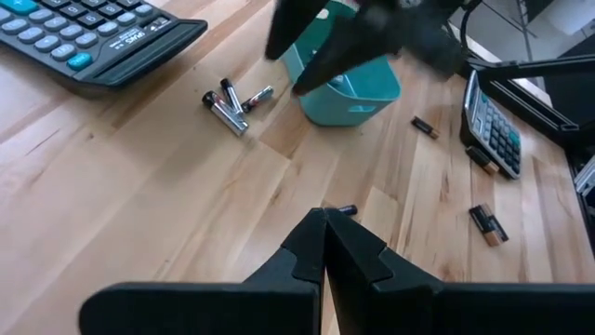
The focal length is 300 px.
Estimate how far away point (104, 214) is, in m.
0.206
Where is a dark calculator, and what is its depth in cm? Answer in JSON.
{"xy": [490, 133], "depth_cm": 43.4}
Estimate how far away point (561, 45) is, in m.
3.764
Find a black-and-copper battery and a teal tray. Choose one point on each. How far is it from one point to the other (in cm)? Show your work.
Black-and-copper battery: at (486, 221), depth ~ 35.1 cm
Teal tray: at (341, 103), depth ~ 29.8 cm
Gap in the image plane ~ 21.9 cm
Depth gap = 35.1 - 29.8 = 5.3 cm
Distance = sqrt(gap in the image plane**2 + depth gap**2) = sqrt(21.9**2 + 5.3**2) = 22.5 cm
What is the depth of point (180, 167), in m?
0.246
